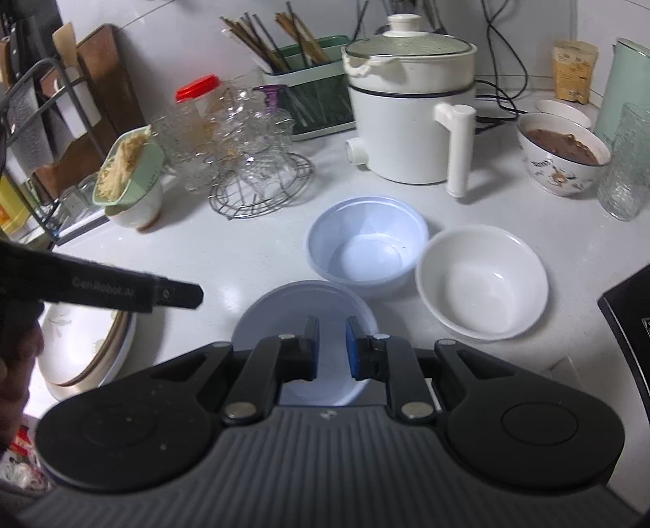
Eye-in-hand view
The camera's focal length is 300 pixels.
Query: Do you see a white electric pot anywhere? (yes/no)
Result: yes
